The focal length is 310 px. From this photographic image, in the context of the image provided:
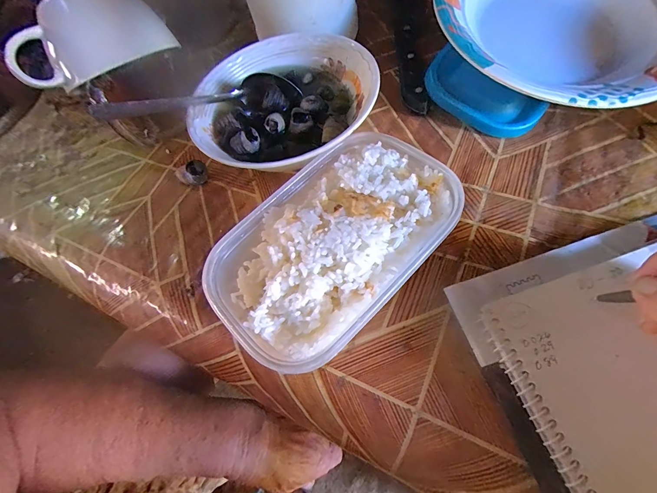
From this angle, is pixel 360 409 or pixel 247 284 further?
pixel 247 284

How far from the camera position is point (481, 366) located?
19.1cm

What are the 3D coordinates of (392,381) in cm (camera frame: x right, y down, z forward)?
(4.1, 8.7, 20.0)

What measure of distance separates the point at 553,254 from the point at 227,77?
1.036ft

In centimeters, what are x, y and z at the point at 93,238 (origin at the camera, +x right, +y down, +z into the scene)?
(-22.1, -0.8, 29.3)

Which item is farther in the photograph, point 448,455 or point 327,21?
point 327,21

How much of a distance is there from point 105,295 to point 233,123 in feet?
0.637

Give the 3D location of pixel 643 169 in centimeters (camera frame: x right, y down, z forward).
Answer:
(24.0, -5.8, 23.7)

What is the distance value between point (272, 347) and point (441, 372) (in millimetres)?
107

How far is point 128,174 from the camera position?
32.3 cm

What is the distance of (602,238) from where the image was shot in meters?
0.215

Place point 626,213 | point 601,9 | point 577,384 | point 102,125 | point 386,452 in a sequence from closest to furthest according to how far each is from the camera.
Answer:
point 577,384, point 386,452, point 626,213, point 601,9, point 102,125

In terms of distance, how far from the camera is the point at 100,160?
1.116 ft

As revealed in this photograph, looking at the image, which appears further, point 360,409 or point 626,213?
point 626,213

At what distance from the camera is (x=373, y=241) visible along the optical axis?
0.192 meters

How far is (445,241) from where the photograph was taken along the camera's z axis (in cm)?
23.4

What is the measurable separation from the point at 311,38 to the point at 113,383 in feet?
1.188

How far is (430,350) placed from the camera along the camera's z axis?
7.96 inches

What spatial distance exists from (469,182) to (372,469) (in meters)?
0.594

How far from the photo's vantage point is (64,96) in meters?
0.380

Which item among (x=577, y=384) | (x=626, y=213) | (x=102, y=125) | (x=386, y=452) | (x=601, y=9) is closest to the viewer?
(x=577, y=384)

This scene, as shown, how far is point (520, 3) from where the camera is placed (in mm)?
293

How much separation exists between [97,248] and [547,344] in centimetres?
36.2
